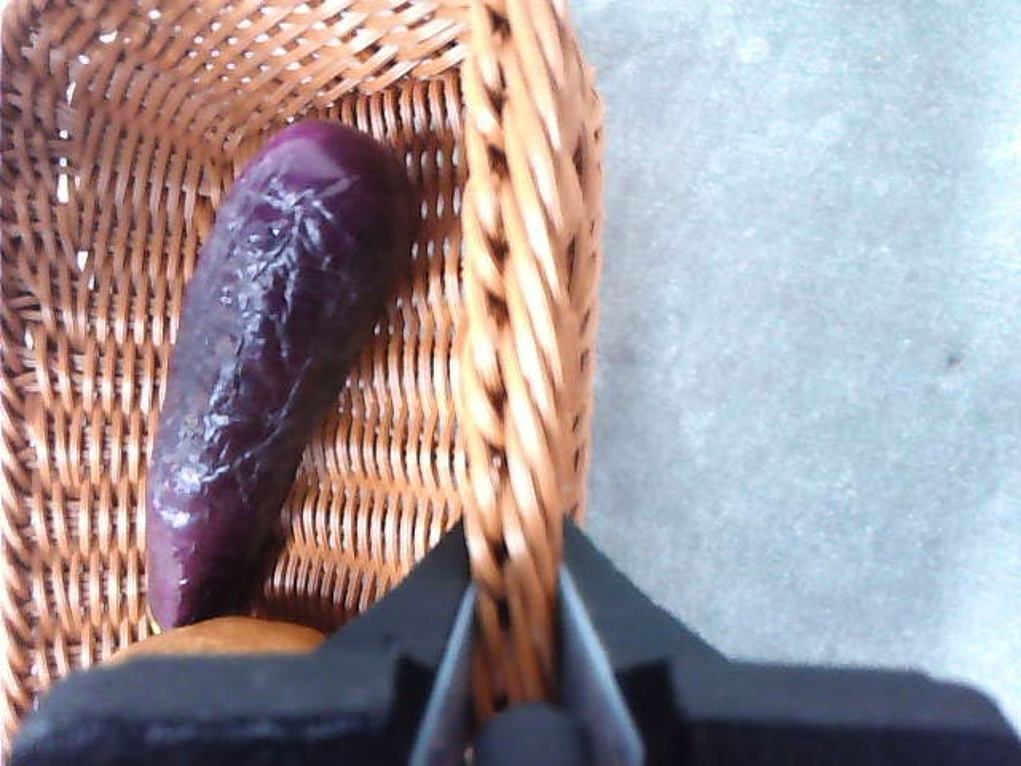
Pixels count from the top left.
Is the width of the dark purple eggplant seen at column 264, row 350 smaller than 6 cm? Return JSON.
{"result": true}
Which way, up or down in the image, would the potato seen at column 225, row 639 have to slide to end up at the dark purple eggplant seen at column 264, row 350? Return JSON.
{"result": "up"}
Does the potato seen at column 225, row 639 need to be pushed right or left to be horizontally centred in the photo? Return JSON.
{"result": "right"}
